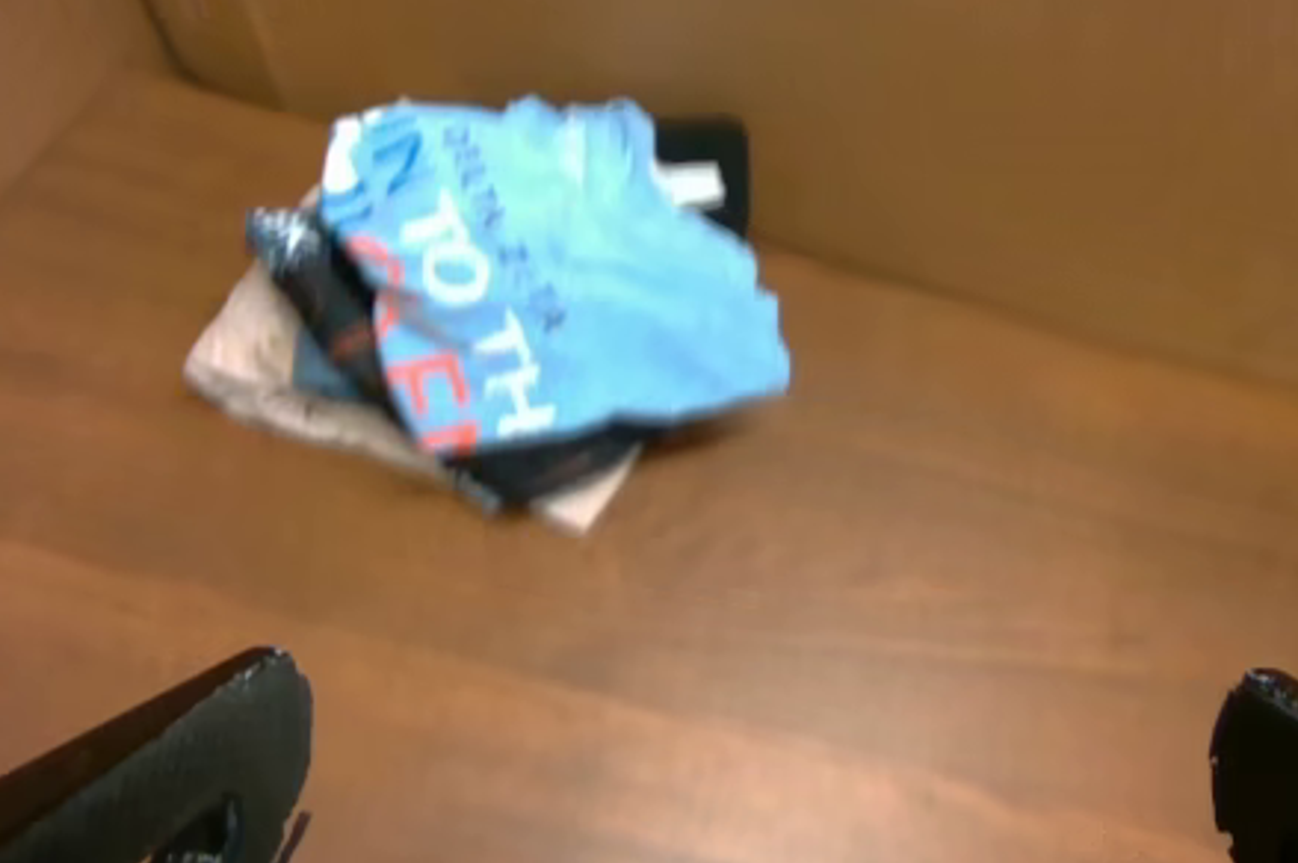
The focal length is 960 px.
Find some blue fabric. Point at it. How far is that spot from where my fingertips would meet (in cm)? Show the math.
Where the fingertips would meet: pixel (759, 702), depth: about 9.5 cm
Blue fabric: pixel (578, 314), depth: about 54.3 cm
Ahead = object depth - fingertip depth = 54.3 - 9.5 = 44.8 cm
Right of the fingertips: about -10.7 cm
Down from the fingertips: about -6.1 cm
Straight-line distance = sqrt(ahead^2 + right^2 + down^2) = sqrt(44.8^2 + (-10.7)^2 + (-6.1)^2) = 46.5 cm
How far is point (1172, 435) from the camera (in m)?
0.759
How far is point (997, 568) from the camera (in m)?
0.666
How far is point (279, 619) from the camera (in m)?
0.557
